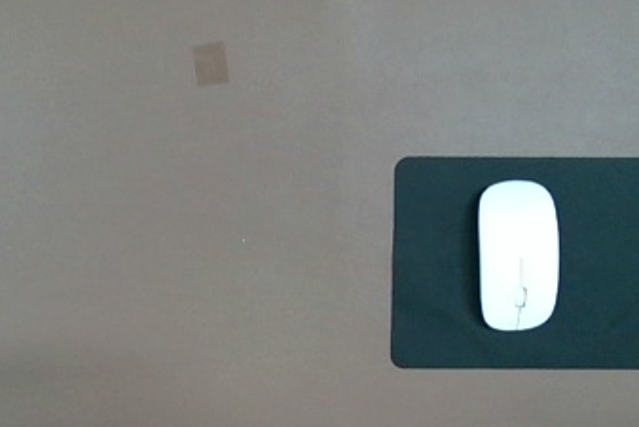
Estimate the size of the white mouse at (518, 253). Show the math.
Physical size ~ 11.2 cm
Edge pixels: (518, 181), (518, 329)
Size in pixels = 329 - 181 = 148 px
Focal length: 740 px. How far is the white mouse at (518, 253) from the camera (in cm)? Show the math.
Depth = focal length * physical size / size in pixels = 740 * 11.2 / 148 = 56.0 cm
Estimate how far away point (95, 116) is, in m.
0.552
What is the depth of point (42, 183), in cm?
56.0
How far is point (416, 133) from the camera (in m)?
0.549
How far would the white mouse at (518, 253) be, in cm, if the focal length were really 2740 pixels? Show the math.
Depth = focal length * physical size / size in pixels = 2740 * 11.2 / 148 = 207.4 cm
